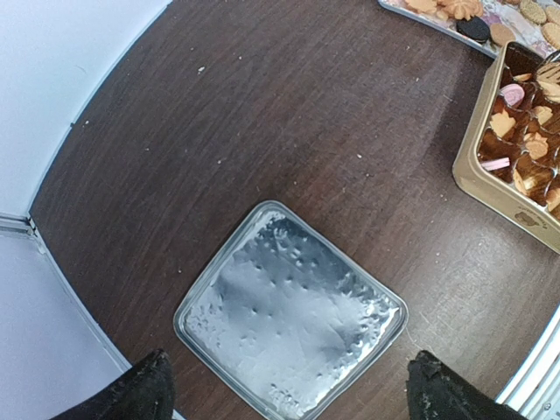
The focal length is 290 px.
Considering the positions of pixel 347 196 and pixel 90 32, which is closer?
pixel 347 196

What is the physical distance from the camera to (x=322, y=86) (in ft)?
1.015

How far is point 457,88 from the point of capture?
279mm

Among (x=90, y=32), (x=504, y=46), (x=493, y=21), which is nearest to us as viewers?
(x=504, y=46)

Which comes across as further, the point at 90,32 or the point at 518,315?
the point at 90,32

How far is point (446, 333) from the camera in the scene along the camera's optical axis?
0.822 feet

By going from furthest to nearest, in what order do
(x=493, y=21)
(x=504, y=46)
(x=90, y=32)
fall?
(x=90, y=32) → (x=493, y=21) → (x=504, y=46)

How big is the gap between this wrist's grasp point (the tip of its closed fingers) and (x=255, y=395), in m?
0.232

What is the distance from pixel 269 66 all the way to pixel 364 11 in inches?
5.95

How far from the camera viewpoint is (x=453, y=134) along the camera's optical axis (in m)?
0.274

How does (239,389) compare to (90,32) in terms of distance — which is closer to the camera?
(239,389)

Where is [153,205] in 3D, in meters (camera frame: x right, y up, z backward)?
(-0.163, 0.017, -0.331)

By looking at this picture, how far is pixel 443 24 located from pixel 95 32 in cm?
51.1

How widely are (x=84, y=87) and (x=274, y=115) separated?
1.168 ft

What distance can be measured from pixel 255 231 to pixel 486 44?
0.373m

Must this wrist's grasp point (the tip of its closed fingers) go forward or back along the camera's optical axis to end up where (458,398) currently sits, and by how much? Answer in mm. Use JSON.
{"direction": "back", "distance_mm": 33}

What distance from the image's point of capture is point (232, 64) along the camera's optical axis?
337mm

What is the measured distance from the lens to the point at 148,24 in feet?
1.277

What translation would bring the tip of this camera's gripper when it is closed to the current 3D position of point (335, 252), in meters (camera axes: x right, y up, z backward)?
(0.045, 0.021, -0.188)

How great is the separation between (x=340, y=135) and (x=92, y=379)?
0.436m

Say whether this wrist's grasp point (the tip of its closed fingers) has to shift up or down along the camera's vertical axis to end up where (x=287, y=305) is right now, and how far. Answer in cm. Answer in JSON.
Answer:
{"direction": "down", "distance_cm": 3.3}

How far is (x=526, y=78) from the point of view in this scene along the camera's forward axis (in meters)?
0.221

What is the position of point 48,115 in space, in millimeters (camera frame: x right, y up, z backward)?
(-399, 172, -358)

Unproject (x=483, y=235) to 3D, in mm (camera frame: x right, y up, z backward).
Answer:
(199, -17, -256)

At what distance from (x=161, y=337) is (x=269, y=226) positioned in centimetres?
18.7

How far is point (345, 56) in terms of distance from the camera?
0.309 metres

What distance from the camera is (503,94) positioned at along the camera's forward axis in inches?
8.80
